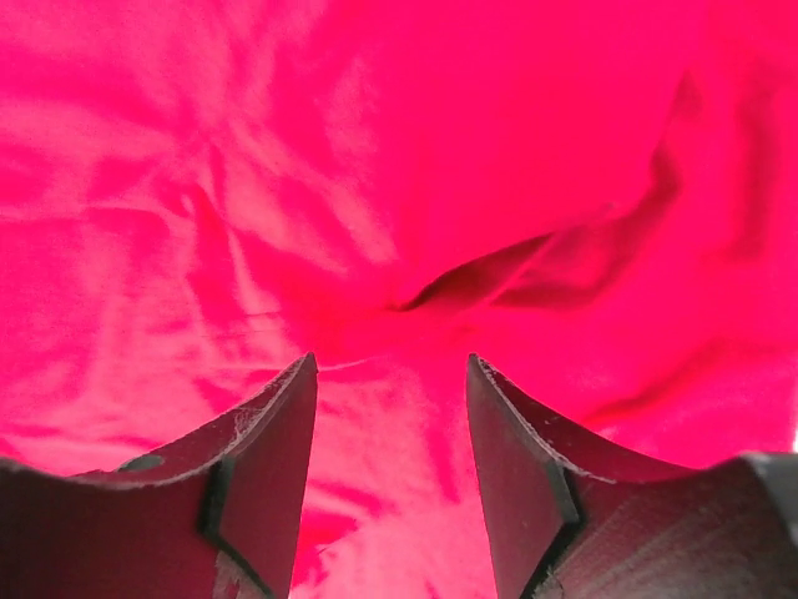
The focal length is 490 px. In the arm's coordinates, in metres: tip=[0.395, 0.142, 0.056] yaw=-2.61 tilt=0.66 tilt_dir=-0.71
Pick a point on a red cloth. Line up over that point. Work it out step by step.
Red cloth: pixel (389, 187)
Spot straight below the gripper: (414, 332)
Gap right in the image ~ -0.009 m
Gap up in the image ~ 0.053 m
Image right, in the arm's axes = (cos(yaw), sin(yaw)) = (cos(-2.61), sin(-2.61)) = (-0.862, -0.507)
Image up, in the arm's axes = (-sin(yaw), cos(yaw)) = (0.507, -0.862)
Move = gap right * image right + gap up * image up = -0.009 * (-0.862, -0.507) + 0.053 * (0.507, -0.862) = (0.035, -0.041) m
Target = tip + move = (0.395, 0.142) + (0.035, -0.041) = (0.430, 0.101) m
Distance to move = sqrt(0.035**2 + (-0.041)**2) = 0.054 m
Already lined up (within 0.02 m)? 0.054 >= 0.02, so no
